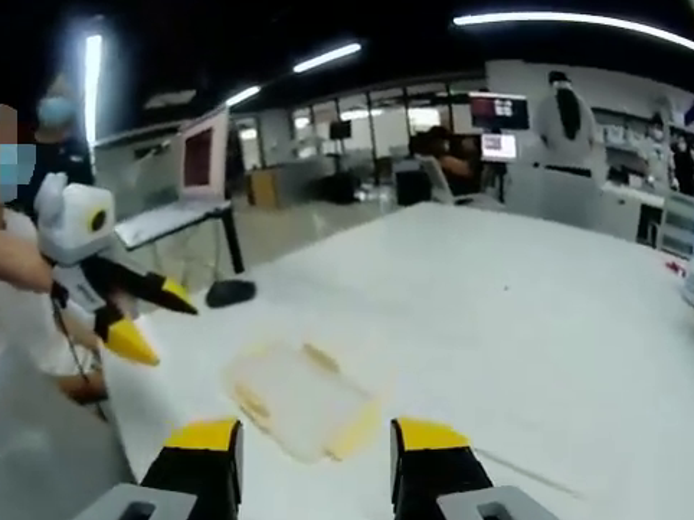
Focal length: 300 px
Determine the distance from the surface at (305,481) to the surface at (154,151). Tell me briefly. 538 centimetres
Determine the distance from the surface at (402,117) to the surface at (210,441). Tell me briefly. 550 centimetres
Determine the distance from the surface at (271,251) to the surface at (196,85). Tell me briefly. 349 centimetres
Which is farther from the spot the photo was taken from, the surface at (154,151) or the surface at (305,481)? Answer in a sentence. The surface at (154,151) lies farther out.
